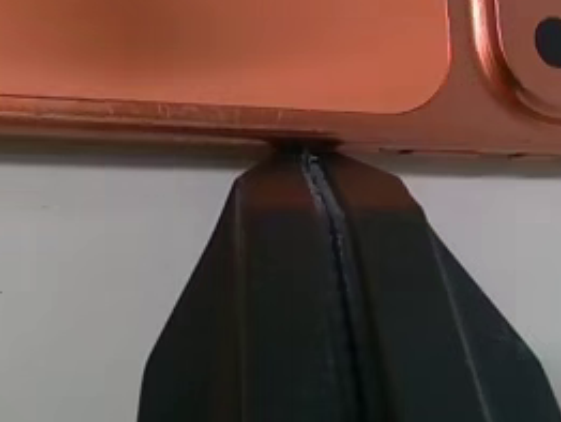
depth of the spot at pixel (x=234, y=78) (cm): 8.8
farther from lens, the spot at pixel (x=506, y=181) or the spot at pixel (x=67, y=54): spot at pixel (x=506, y=181)
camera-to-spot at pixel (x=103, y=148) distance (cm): 8.8
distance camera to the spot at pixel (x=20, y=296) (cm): 8.8
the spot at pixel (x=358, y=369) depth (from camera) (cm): 6.5
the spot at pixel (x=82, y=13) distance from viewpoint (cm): 8.3
